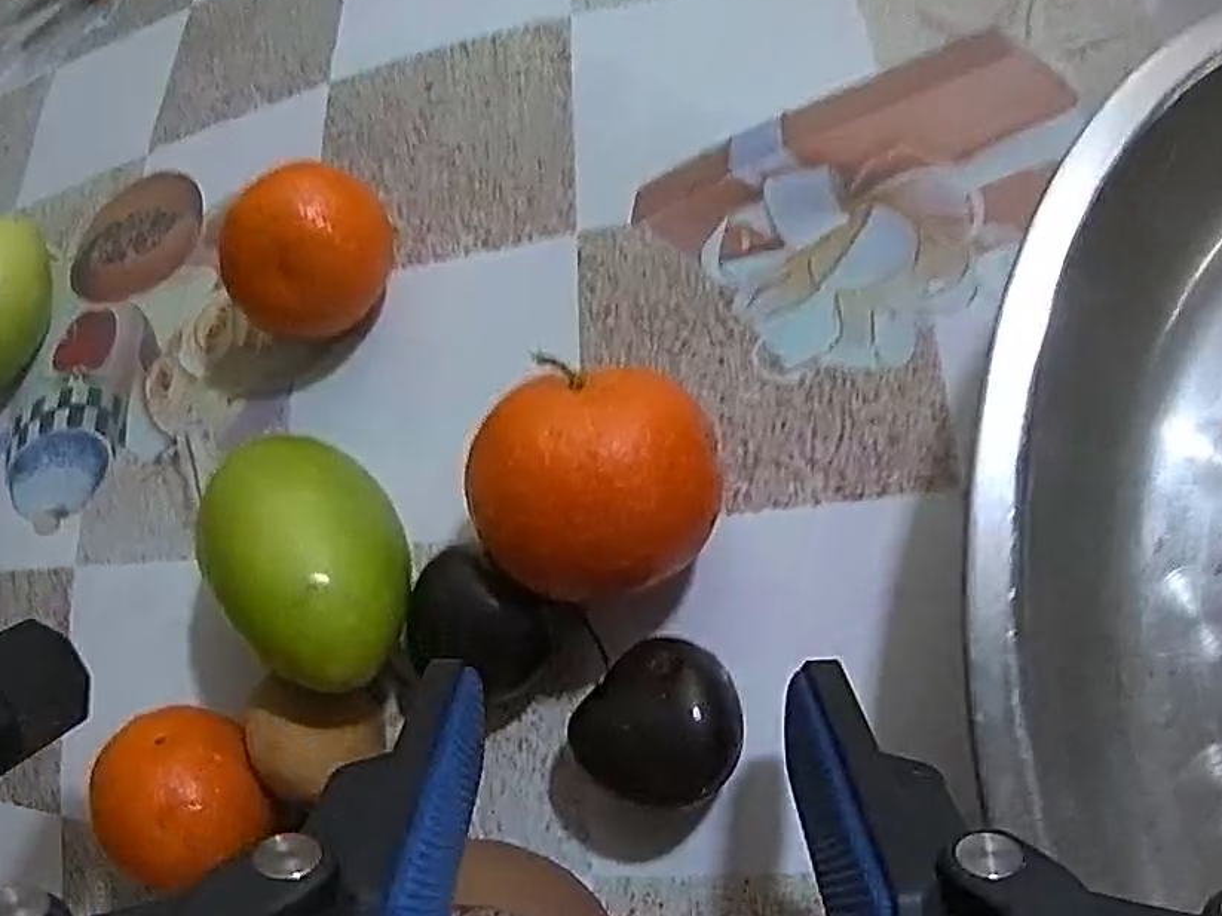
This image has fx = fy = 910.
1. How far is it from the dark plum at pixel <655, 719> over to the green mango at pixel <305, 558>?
Approx. 5.9 cm.
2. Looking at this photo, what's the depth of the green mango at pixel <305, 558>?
Approx. 13.4 cm.
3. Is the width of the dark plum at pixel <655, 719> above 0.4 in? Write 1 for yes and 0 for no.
1
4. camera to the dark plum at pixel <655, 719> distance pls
Approx. 13.0 cm.
